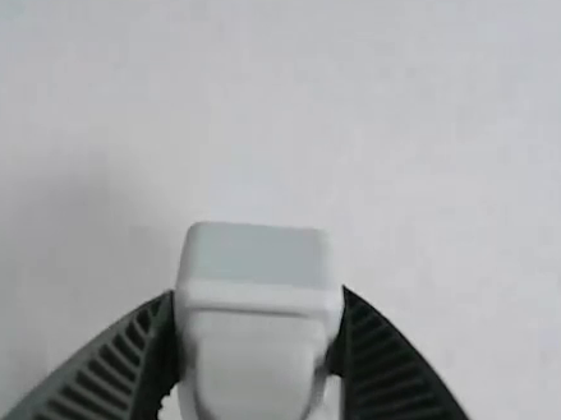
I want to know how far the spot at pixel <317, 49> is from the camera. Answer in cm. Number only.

24.1

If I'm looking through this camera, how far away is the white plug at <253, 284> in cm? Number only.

10.9

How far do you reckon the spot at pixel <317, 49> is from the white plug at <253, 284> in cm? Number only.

15.6

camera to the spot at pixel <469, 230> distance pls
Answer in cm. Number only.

22.2

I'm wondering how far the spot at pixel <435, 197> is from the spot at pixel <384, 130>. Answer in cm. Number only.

3.3

